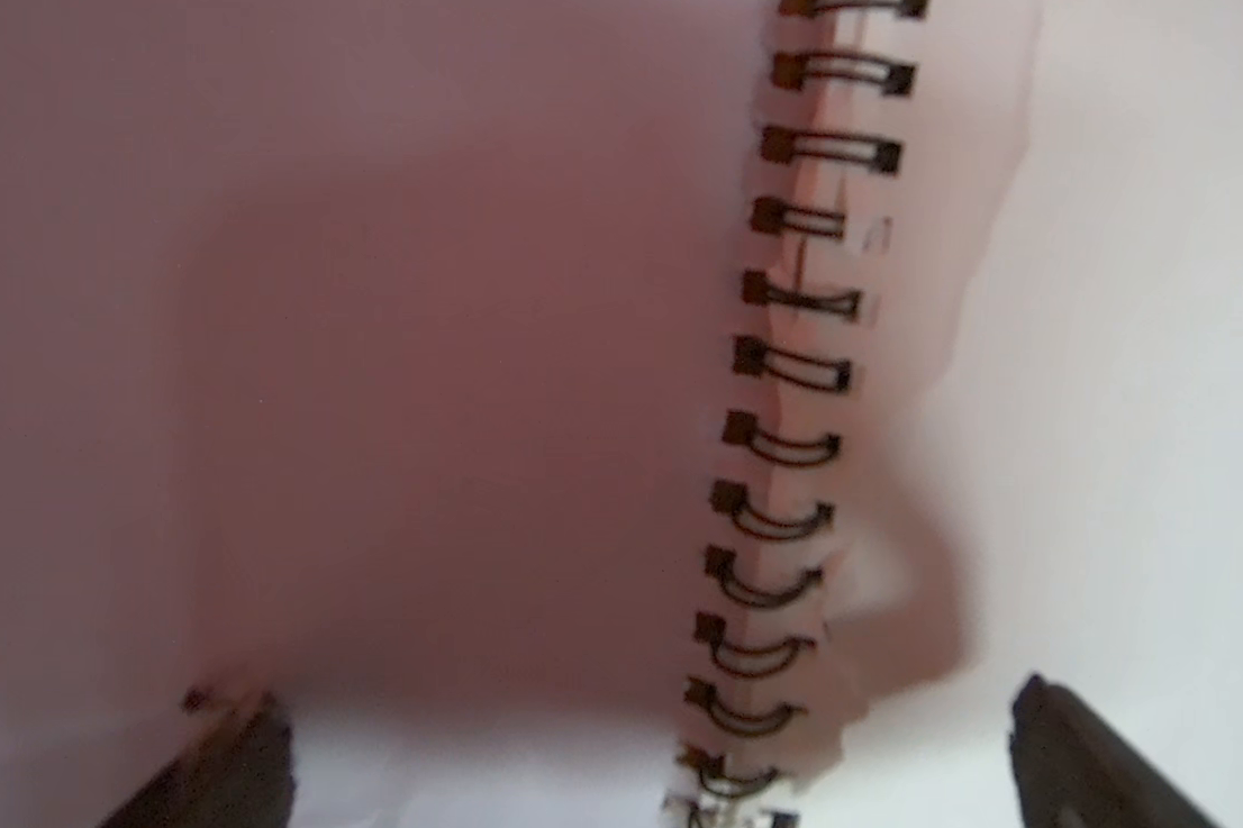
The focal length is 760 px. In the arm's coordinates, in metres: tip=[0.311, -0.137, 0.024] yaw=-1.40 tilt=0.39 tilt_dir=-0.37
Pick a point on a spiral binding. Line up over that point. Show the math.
Spiral binding: pixel (807, 302)
Where the gripper would land: (614, 694)
Gap right in the picture ≈ 0.025 m
Gap up in the picture ≈ 0.050 m
Picture right, in the arm's axes = (cos(yaw), sin(yaw)) = (cos(-1.40), sin(-1.40)) = (0.170, -0.985)
Picture up, in the arm's axes = (-sin(yaw), cos(yaw)) = (0.985, 0.170)
Move = gap right × picture right + gap up × picture up = 0.025 × (0.170, -0.985) + 0.050 × (0.985, 0.170) = (0.054, -0.016) m
Target = tip + move = (0.311, -0.137) + (0.054, -0.016) = (0.365, -0.153) m
Length of the move = √(0.054² + (-0.016)²) = 0.056 m
Already lined up (within 0.02 m)? 0.056 ≥ 0.02, so no
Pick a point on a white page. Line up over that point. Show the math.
White page: pixel (8, 174)
Where the gripper would land: (614, 694)
Gap right in the picture ≈ -0.066 m
Gap up in the picture ≈ 0.066 m
Picture right, in the arm's axes = (cos(yaw), sin(yaw)) = (cos(-1.40), sin(-1.40)) = (0.170, -0.985)
Picture up, in the arm's axes = (-sin(yaw), cos(yaw)) = (0.985, 0.170)
Move = gap right × picture right + gap up × picture up = -0.066 × (0.170, -0.985) + 0.066 × (0.985, 0.170) = (0.054, 0.076) m
Target = tip + move = (0.311, -0.137) + (0.054, 0.076) = (0.365, -0.061) m
Length of the move = √(0.054² + 0.076²) = 0.093 m
Already lined up (within 0.02 m)? 0.093 ≥ 0.02, so no
